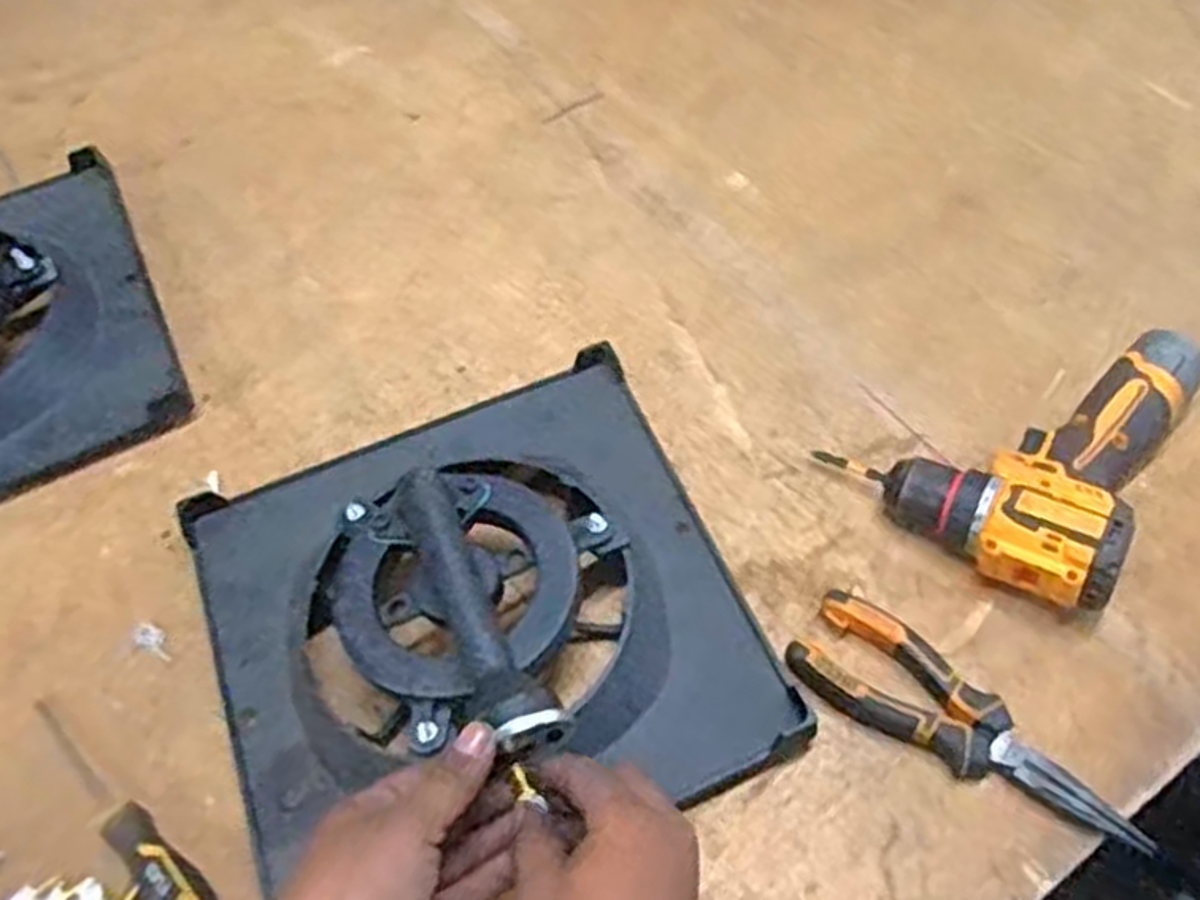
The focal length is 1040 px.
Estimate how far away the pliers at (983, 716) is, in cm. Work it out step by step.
Opposite edges: (818, 612), (1156, 854)
True size parallel to the image plane ≈ 23.4 cm
Size in the image = √((1156 - 818)² + (854 - 612)²) = 416 px
Distance = focal length × true size / size in the image = 1040 × 23.4 / 416 = 58.5 cm
